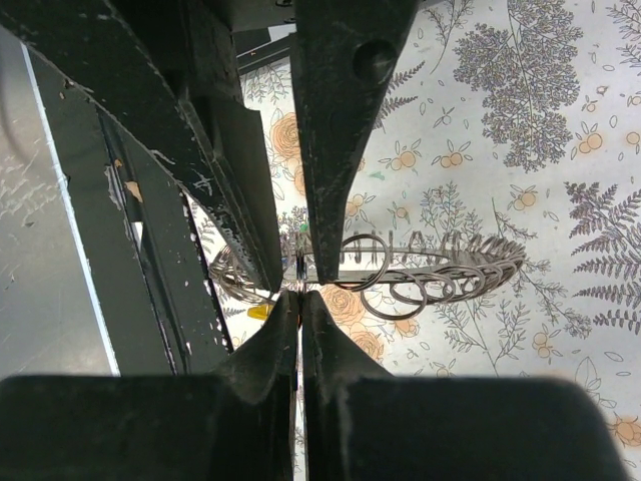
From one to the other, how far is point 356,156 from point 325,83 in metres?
0.020

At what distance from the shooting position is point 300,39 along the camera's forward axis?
6.9 centimetres

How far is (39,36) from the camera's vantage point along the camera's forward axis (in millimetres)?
64

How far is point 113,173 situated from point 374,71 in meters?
0.397

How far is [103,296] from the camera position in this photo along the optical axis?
415mm

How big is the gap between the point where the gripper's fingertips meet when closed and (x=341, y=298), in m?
0.218

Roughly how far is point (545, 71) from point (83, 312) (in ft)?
1.508

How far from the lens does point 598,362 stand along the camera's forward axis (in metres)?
0.321

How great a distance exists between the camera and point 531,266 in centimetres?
33.1

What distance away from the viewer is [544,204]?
329 millimetres

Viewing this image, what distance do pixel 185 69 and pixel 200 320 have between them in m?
0.344

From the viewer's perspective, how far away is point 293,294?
0.448 feet

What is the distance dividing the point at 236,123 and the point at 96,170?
0.371 meters

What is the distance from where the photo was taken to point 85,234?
419 mm

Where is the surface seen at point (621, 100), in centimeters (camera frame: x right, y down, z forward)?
(21.5, -10.0, 31.6)

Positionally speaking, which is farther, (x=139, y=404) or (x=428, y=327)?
(x=428, y=327)

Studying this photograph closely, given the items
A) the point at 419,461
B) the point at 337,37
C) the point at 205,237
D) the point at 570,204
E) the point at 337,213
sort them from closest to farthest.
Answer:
1. the point at 419,461
2. the point at 337,37
3. the point at 337,213
4. the point at 570,204
5. the point at 205,237

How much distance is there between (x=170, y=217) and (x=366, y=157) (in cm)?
18.8

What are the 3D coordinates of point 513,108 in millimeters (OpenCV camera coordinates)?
(145, -100, 333)

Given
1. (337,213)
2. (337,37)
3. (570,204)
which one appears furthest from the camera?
(570,204)

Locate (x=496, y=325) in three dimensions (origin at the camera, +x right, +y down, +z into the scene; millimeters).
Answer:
(135, 65, 337)

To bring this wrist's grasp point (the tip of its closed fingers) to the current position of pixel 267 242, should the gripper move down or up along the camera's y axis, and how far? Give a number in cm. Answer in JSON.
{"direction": "up", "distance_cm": 2.0}

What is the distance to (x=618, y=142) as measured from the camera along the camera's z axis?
31.7 centimetres

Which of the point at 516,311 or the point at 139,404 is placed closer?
the point at 139,404

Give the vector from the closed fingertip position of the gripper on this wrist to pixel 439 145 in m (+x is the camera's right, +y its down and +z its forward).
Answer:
(0.100, -0.094, 0.197)

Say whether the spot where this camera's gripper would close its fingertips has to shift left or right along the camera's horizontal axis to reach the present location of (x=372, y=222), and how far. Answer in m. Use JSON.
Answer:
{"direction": "right", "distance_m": 0.048}

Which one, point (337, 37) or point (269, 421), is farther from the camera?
point (337, 37)
